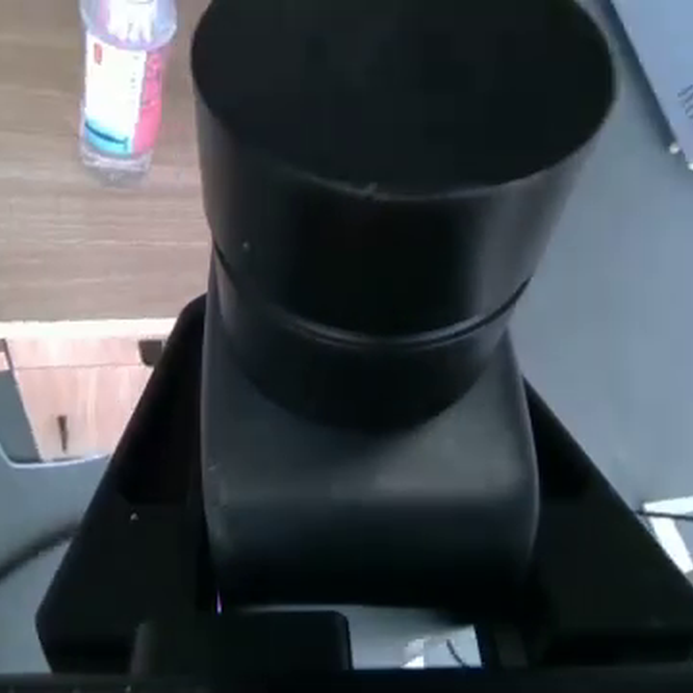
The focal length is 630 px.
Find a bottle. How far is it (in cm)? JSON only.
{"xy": [122, 151], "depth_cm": 48.7}
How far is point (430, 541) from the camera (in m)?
0.070
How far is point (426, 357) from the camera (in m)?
0.060
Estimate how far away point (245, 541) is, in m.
0.070
